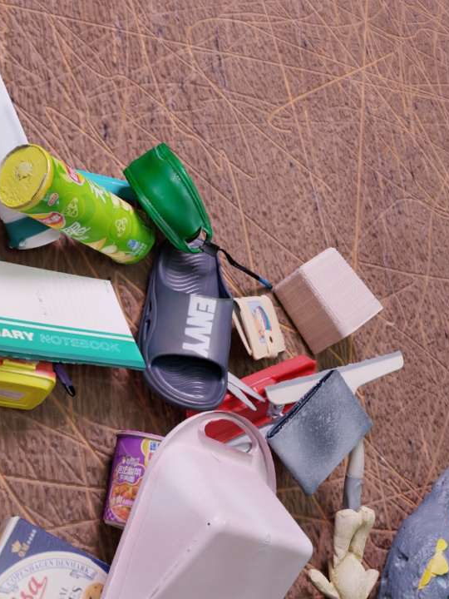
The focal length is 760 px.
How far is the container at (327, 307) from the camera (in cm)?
105.1
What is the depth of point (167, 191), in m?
0.923
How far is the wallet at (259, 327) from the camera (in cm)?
98.9
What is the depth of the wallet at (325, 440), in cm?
88.1
